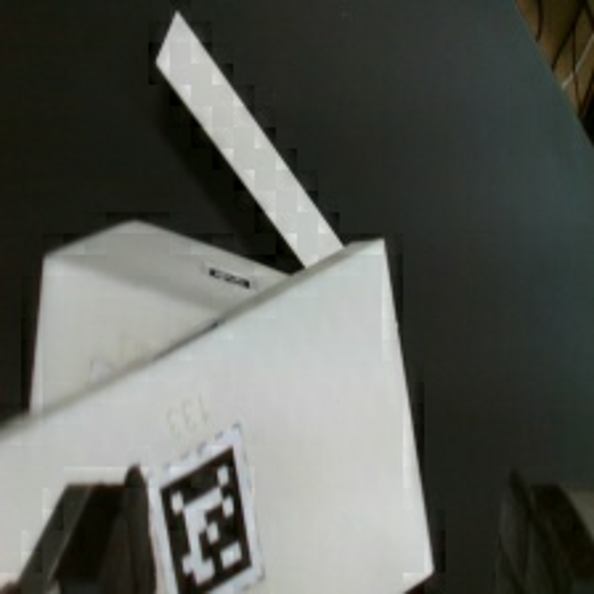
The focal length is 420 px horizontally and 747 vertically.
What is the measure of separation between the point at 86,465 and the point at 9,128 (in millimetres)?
206

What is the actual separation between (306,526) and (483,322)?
23.7 cm

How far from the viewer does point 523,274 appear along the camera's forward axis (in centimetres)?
31.1

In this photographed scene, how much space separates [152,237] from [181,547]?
0.141m

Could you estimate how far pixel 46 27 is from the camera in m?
0.251

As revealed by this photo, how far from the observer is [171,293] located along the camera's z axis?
0.463 feet

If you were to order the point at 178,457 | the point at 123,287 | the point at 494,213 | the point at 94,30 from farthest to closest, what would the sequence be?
the point at 494,213, the point at 94,30, the point at 123,287, the point at 178,457

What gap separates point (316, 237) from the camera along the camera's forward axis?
25.4 cm

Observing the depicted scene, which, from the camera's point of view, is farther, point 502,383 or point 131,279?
point 502,383

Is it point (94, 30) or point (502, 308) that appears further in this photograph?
point (502, 308)

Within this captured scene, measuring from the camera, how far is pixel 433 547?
316 mm

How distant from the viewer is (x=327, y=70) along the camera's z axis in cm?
27.9

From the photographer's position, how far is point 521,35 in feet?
0.981

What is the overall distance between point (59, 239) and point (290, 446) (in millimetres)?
211

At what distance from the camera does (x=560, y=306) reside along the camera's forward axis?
0.318 metres

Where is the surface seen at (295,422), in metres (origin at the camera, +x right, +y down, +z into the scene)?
(-0.002, 0.020, 0.113)

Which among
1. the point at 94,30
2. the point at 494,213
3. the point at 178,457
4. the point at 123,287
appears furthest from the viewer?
the point at 494,213

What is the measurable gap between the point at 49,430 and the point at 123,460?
0.059 ft

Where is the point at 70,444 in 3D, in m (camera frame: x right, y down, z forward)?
(-0.057, 0.021, 0.105)

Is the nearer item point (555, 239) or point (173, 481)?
point (173, 481)

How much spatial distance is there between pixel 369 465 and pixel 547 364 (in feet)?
0.862

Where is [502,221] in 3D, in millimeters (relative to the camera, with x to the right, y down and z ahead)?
(146, -29, 306)

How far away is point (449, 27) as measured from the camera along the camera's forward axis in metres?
0.291
